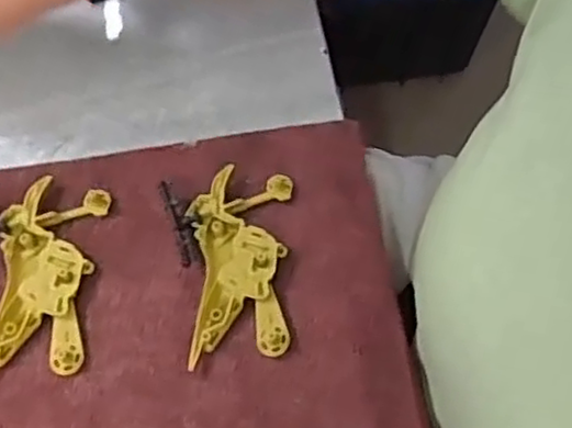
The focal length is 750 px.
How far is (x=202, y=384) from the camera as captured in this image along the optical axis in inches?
14.81

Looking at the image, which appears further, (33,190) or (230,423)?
(33,190)

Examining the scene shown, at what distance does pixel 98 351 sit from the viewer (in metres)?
0.383

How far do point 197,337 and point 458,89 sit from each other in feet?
3.817

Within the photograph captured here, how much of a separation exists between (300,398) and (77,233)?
14.7cm

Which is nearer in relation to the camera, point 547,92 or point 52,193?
point 547,92

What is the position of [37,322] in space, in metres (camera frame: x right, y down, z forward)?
(-0.124, 0.054, 0.384)

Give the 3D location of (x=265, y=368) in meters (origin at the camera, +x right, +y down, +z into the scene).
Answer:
(-0.010, 0.077, 0.378)

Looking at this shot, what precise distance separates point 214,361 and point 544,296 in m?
0.173

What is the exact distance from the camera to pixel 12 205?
0.403 m

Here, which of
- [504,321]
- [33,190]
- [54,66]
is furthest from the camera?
[54,66]

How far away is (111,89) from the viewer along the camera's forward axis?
452 millimetres

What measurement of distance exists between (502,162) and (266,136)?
157 mm

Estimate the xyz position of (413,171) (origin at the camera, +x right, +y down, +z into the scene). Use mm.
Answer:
(102, -34, 596)

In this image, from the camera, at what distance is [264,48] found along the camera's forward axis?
1.521 ft

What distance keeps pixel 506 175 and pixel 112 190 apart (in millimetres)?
218

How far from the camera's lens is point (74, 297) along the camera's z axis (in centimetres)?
39.0

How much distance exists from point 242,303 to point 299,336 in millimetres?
34

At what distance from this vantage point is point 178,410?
0.371 metres

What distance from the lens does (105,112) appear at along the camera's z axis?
444mm

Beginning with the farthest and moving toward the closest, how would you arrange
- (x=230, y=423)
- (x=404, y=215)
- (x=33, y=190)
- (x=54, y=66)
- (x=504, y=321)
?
(x=404, y=215), (x=54, y=66), (x=33, y=190), (x=230, y=423), (x=504, y=321)

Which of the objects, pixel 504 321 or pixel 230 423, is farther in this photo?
pixel 230 423

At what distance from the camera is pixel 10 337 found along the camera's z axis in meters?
0.380
